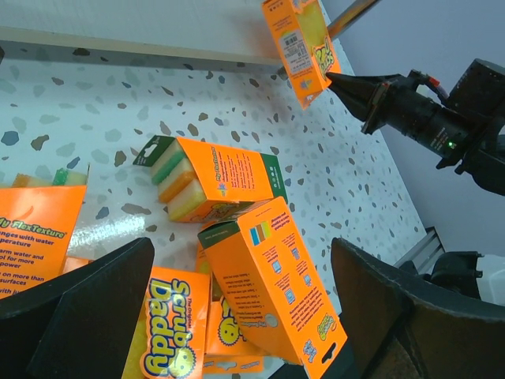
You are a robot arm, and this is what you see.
Work out how far the pack is from the camera's viewpoint. Don't use digits. Answer: twenty-seven centimetres
side-to-side offset of the pack from fingertips
Don't use digits. Answer: right: two centimetres
